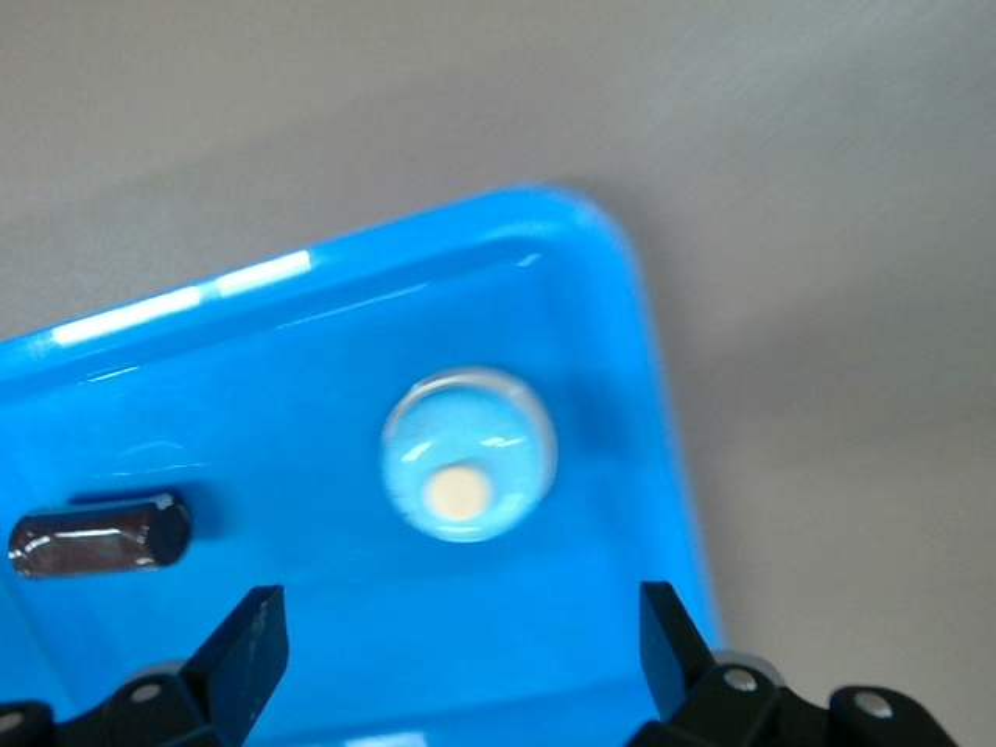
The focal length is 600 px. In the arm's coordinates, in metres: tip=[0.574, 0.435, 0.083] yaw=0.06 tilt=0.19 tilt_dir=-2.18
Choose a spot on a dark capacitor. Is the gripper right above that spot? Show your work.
Dark capacitor: pixel (101, 536)
Where the gripper would land: (484, 515)
Error right in the image ~ -0.158 m
Error up in the image ~ -0.023 m
Image right, in the arm's axes = (cos(yaw), sin(yaw)) = (cos(0.06), sin(0.06)) = (0.998, 0.060)
Image up, in the arm's axes = (-sin(yaw), cos(yaw)) = (-0.060, 0.998)
Move = error right * image right + error up * image up = -0.158 * (0.998, 0.060) + (-0.023) * (-0.060, 0.998) = (-0.156, -0.032) m
New position = tip + move = (0.574, 0.435) + (-0.156, -0.032) = (0.418, 0.403) m
Distance to move = sqrt((-0.156)**2 + (-0.032)**2) = 0.159 m
Lined up (within 0.02 m)? 0.159 >= 0.02, so no
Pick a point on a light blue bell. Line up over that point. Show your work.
Light blue bell: pixel (467, 456)
Where the gripper would land: (484, 515)
Error right in the image ~ -0.006 m
Error up in the image ~ 0.021 m
Image right, in the arm's axes = (cos(yaw), sin(yaw)) = (cos(0.06), sin(0.06)) = (0.998, 0.060)
Image up, in the arm's axes = (-sin(yaw), cos(yaw)) = (-0.060, 0.998)
Move = error right * image right + error up * image up = -0.006 * (0.998, 0.060) + 0.021 * (-0.060, 0.998) = (-0.007, 0.021) m
New position = tip + move = (0.574, 0.435) + (-0.007, 0.021) = (0.567, 0.456) m
Distance to move = sqrt((-0.007)**2 + 0.021**2) = 0.022 m
Lined up to begin with (within 0.02 m)? 0.022 >= 0.02, so no
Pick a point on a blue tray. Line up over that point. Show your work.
Blue tray: pixel (327, 327)
Where the gripper would land: (484, 515)
Error right in the image ~ -0.065 m
Error up in the image ~ 0.058 m
Image right, in the arm's axes = (cos(yaw), sin(yaw)) = (cos(0.06), sin(0.06)) = (0.998, 0.060)
Image up, in the arm's axes = (-sin(yaw), cos(yaw)) = (-0.060, 0.998)
Move = error right * image right + error up * image up = -0.065 * (0.998, 0.060) + 0.058 * (-0.060, 0.998) = (-0.068, 0.054) m
New position = tip + move = (0.574, 0.435) + (-0.068, 0.054) = (0.506, 0.489) m
Distance to move = sqrt((-0.068)**2 + 0.054**2) = 0.087 m
Lined up to begin with (within 0.02 m)? 0.087 >= 0.02, so no
